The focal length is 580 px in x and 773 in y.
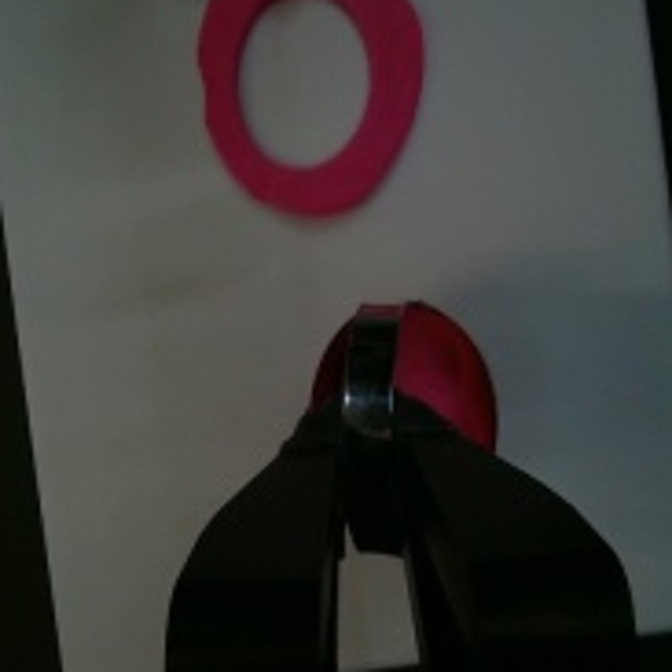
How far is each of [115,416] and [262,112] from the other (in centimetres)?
10.7

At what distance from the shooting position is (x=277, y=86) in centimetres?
21.6

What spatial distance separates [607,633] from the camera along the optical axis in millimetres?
70

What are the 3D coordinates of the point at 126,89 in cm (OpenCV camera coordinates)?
(-8.2, -7.2, 22.5)

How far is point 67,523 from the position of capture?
23.3 centimetres

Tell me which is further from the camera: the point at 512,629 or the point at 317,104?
the point at 317,104

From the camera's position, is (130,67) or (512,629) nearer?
(512,629)

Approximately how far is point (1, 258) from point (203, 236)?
0.088m

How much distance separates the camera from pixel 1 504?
0.779ft

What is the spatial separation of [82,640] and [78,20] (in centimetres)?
18.8

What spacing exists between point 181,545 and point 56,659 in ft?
0.225

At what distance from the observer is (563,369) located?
202 mm

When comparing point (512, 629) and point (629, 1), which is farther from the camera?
point (629, 1)

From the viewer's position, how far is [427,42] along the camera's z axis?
20.7 cm

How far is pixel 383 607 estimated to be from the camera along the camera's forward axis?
0.702 feet

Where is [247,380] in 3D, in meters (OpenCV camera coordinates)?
(-0.034, 0.013, 0.220)

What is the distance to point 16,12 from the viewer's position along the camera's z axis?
9.10 inches
